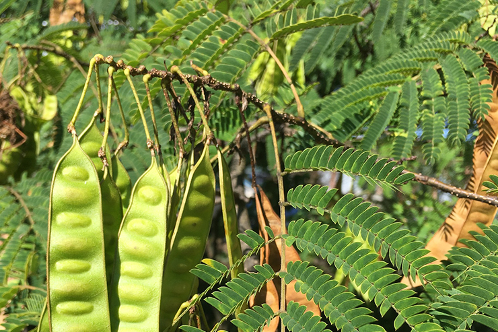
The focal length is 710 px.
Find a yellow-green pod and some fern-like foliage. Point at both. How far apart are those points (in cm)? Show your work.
Yellow-green pod: pixel (82, 306), depth ~ 28.5 cm
Fern-like foliage: pixel (374, 232), depth ~ 28.3 cm
Offset in the image plane ~ 12.0 cm
Depth offset = 28.5 - 28.3 = 0.2 cm
Straight-line distance = sqrt(offset in the image plane**2 + depth offset**2) = sqrt(12.0**2 + 0.2**2) = 12.0 cm
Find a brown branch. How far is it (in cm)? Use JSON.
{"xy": [275, 116], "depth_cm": 35.6}
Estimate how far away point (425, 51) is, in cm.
41.1
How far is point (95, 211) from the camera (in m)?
0.290
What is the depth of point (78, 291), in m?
0.283
